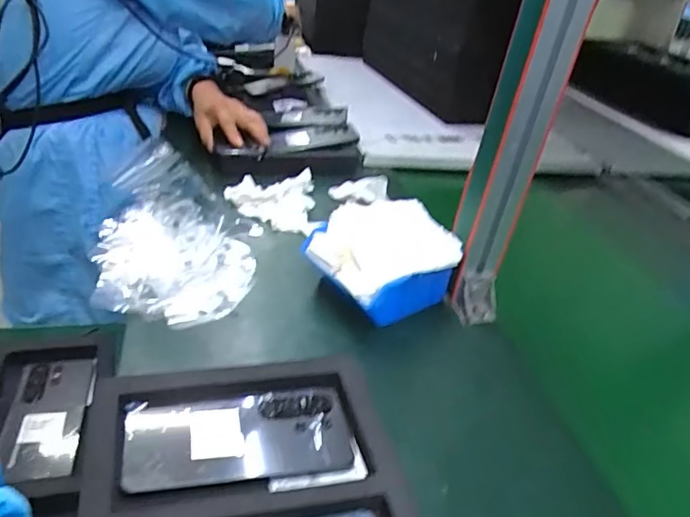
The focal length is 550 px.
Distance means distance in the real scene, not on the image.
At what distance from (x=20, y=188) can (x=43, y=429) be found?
522mm

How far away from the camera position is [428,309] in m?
0.611

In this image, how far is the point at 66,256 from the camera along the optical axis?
3.164ft

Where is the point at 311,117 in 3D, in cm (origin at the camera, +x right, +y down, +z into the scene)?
(-6.3, -26.2, 101.5)

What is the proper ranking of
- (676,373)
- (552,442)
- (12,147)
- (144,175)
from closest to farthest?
(552,442)
(144,175)
(12,147)
(676,373)

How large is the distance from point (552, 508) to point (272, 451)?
0.218m

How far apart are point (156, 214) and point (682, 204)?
0.881 meters

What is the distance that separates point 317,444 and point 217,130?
63.4 cm

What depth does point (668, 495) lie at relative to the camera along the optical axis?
136.3 centimetres

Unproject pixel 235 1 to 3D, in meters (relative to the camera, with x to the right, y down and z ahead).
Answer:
(-0.207, -0.483, 1.013)

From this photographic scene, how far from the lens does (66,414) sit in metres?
0.572

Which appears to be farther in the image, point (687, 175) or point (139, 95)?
point (687, 175)

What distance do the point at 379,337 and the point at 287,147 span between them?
0.468 meters

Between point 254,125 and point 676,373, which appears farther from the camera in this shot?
point 676,373

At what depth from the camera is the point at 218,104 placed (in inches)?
35.30

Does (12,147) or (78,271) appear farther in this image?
(78,271)

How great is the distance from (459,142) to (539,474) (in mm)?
713

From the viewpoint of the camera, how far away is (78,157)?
3.027 ft

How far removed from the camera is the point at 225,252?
25.38 inches

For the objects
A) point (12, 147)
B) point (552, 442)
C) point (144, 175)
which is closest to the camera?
point (552, 442)

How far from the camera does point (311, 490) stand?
37.4 cm

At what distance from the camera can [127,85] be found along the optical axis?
0.993 meters

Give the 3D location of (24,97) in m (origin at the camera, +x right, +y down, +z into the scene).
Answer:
(-0.542, -0.272, 0.885)
